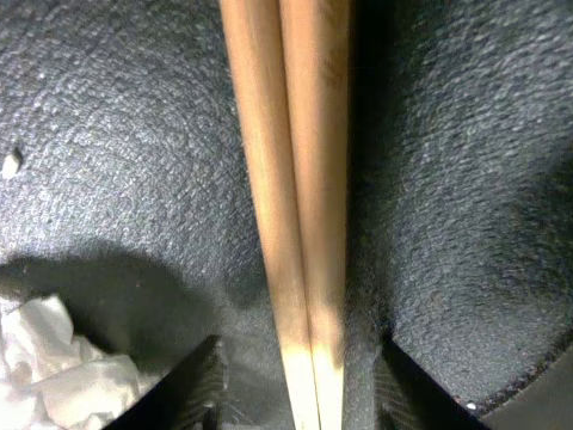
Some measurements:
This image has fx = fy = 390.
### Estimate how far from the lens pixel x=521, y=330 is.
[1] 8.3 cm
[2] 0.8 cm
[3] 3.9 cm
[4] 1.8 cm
[1] 8.3 cm

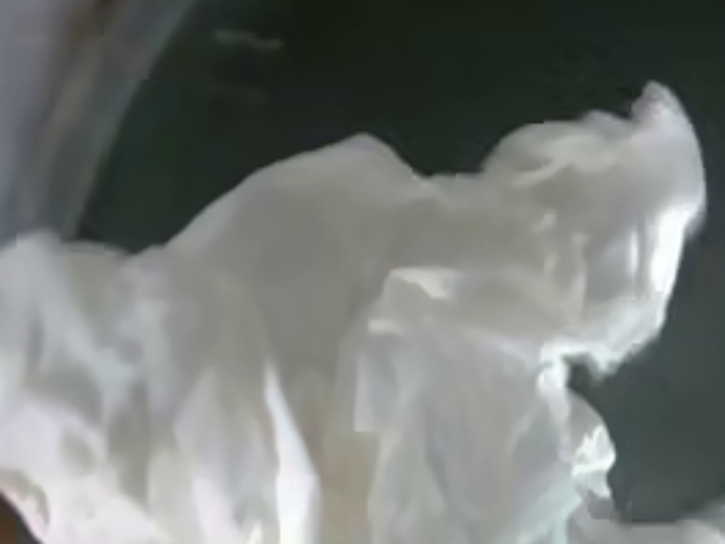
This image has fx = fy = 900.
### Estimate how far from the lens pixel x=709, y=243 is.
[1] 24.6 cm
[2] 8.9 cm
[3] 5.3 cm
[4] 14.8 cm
[1] 24.6 cm

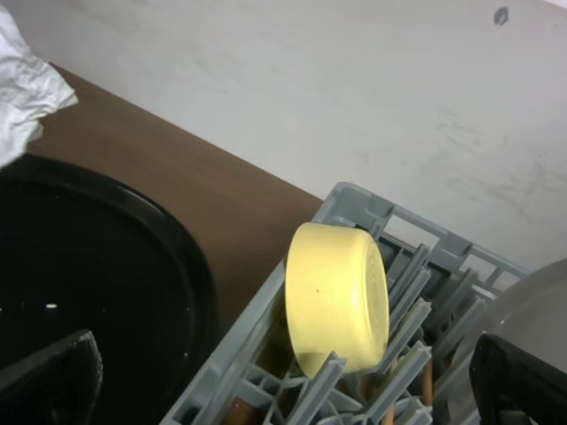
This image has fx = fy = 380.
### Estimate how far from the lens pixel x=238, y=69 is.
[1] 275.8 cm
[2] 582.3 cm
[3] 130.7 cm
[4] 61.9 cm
[4] 61.9 cm

